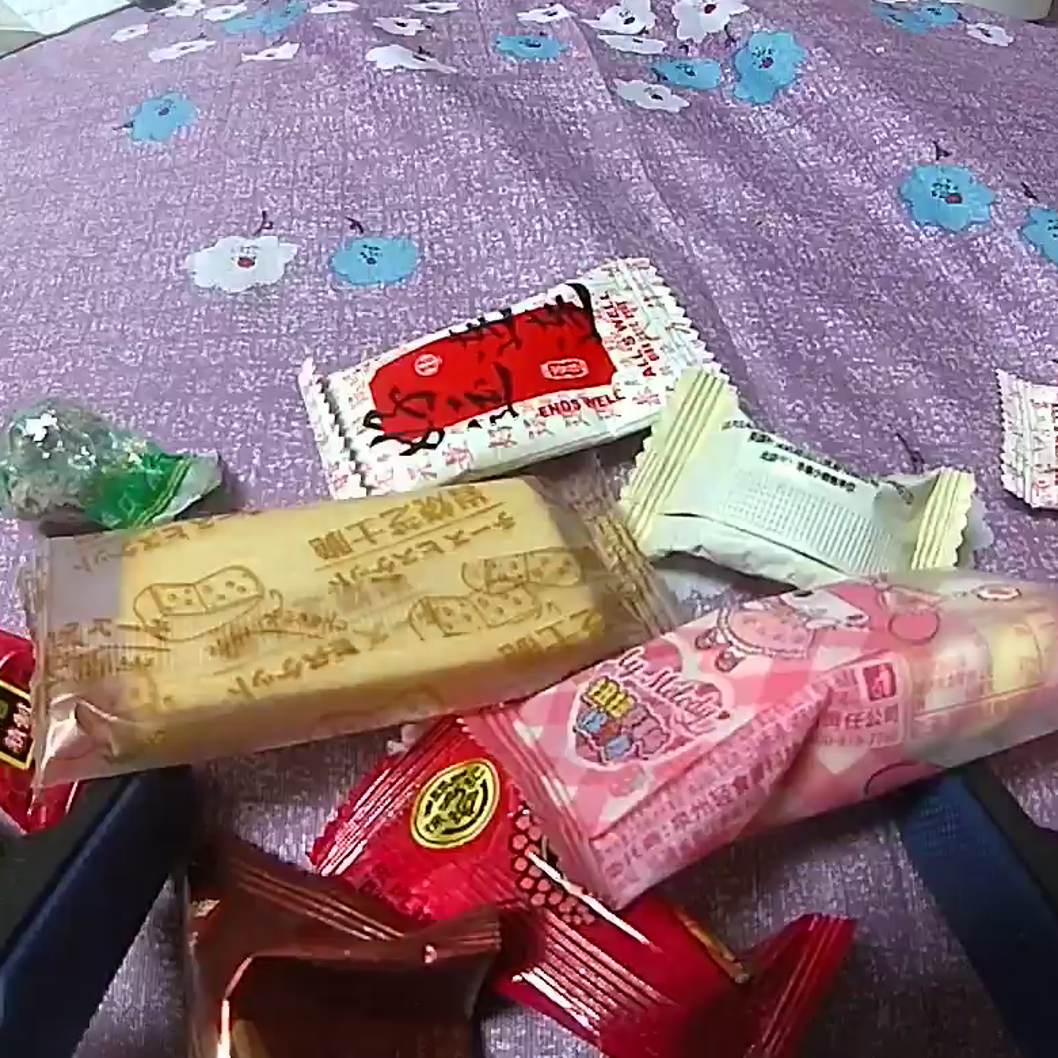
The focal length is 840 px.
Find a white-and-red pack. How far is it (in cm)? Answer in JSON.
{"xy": [574, 365], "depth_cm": 14.6}
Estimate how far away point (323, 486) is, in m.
0.142
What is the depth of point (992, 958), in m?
0.075
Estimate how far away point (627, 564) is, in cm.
12.4
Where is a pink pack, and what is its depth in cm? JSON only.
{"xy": [786, 708], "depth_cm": 9.0}
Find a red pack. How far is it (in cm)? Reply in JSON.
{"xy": [438, 837], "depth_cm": 9.8}
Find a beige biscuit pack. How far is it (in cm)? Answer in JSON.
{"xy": [228, 635], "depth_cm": 10.0}
